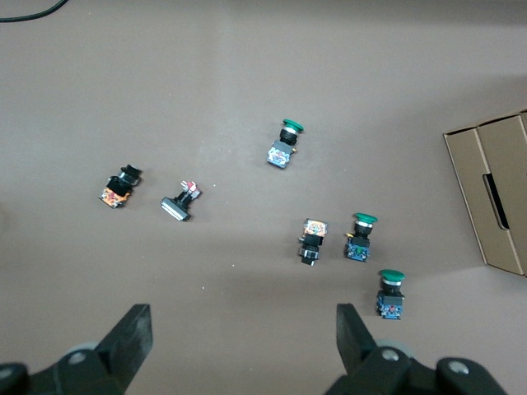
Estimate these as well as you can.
For the next grasp on the green push buttons near (391, 295), shift left or shift right? -> Right
What is the remaining forward travel for the fingers to reach the green push buttons near (391, 295) in centimeters? -> Roughly 35.6 cm
